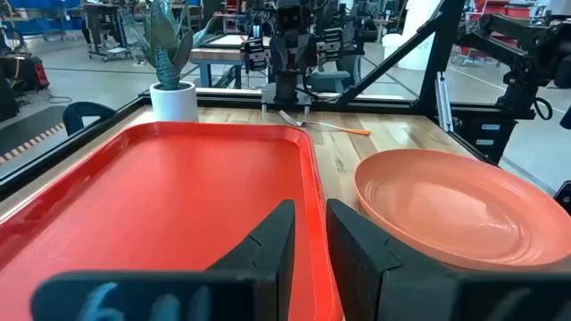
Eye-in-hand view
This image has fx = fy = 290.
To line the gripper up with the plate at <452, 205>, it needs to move twenty-two centimetres to the right.
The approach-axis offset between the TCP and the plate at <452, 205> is twenty-six centimetres.
